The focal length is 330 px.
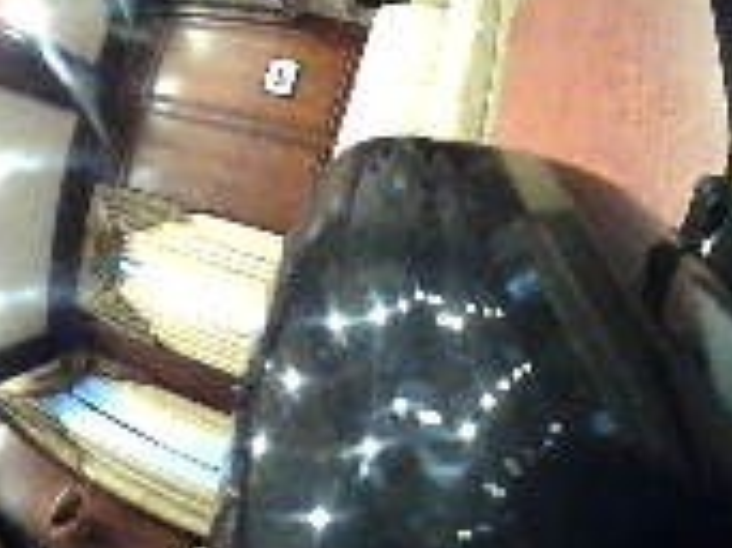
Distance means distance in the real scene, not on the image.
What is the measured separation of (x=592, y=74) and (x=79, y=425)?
410.4 centimetres

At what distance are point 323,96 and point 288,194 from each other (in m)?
0.97

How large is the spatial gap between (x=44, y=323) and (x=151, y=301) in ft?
5.76

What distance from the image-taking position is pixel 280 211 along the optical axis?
117.52 inches

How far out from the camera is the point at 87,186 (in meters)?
2.89

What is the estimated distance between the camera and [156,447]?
105.02 inches

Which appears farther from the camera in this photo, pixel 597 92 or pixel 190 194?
pixel 190 194

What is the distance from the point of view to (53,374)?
276.2 centimetres

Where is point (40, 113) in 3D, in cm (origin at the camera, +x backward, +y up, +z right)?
(-208.6, 154.4, -324.4)

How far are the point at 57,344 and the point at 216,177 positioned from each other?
3.24 meters

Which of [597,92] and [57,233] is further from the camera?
[57,233]

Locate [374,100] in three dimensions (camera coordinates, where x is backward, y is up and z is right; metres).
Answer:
(-1.478, 0.839, 0.057)

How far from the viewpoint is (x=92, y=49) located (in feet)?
7.61

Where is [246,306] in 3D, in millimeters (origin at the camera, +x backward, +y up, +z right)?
(-3004, -320, -1117)

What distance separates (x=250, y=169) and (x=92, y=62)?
2375mm

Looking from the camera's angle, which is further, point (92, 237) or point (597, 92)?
point (92, 237)

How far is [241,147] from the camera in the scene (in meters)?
2.84

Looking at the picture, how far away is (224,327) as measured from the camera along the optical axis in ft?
10.09

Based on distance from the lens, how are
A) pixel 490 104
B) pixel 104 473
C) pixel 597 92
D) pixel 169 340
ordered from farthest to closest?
pixel 169 340 → pixel 104 473 → pixel 490 104 → pixel 597 92

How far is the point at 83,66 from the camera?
2332mm

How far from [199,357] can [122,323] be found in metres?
1.04

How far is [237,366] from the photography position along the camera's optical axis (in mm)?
3183

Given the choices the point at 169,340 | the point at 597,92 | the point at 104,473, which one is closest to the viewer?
the point at 597,92
